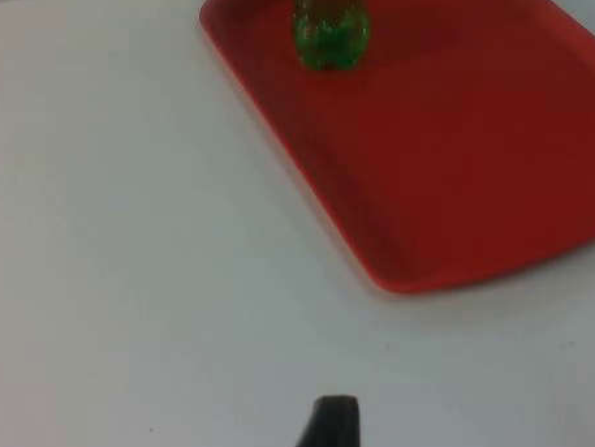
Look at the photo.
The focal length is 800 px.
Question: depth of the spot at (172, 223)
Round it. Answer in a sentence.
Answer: I'd say 54 centimeters.

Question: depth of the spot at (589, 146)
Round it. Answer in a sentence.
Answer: I'd say 55 centimeters.

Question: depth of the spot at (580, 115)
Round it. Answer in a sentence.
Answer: I'd say 57 centimeters.

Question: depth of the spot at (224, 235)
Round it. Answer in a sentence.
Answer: I'd say 53 centimeters.

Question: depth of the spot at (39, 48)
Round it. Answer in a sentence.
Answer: I'd say 68 centimeters.

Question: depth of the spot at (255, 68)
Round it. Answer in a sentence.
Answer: I'd say 64 centimeters.

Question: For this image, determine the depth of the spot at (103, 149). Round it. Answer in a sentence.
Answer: I'd estimate 60 centimeters.

